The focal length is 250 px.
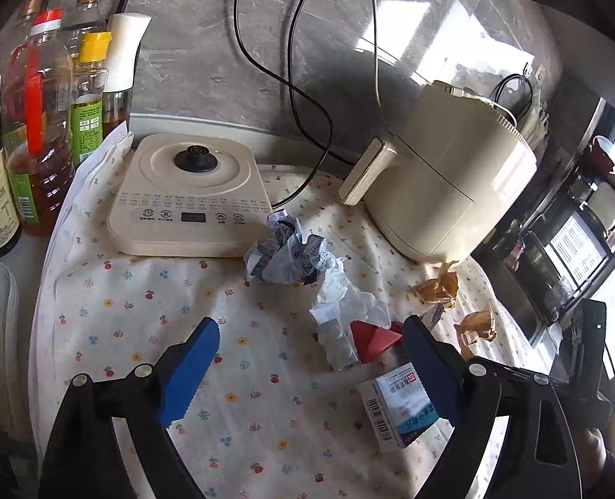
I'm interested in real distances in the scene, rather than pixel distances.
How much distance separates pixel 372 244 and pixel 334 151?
0.211 meters

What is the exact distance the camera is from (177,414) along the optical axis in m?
0.063

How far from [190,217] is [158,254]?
4.9 centimetres

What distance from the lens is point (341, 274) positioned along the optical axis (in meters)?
0.214

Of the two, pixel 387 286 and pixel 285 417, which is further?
pixel 387 286

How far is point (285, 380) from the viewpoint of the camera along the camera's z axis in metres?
0.175

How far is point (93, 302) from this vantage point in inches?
5.55

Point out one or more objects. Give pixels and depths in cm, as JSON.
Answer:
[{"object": "red packet", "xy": [371, 340], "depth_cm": 19.4}]

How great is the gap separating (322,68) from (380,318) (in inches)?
14.40

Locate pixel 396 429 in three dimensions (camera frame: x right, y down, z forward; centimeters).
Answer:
(6.4, 12.9, 14.0)

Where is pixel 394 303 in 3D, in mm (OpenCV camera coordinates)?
(104, 64, 286)

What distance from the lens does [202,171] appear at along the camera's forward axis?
0.271 m

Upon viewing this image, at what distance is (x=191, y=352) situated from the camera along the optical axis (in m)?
0.084

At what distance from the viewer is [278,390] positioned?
167 mm

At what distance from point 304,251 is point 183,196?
0.460ft

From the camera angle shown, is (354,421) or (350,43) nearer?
(354,421)

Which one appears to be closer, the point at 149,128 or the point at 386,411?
the point at 386,411

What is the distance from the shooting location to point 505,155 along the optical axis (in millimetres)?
230
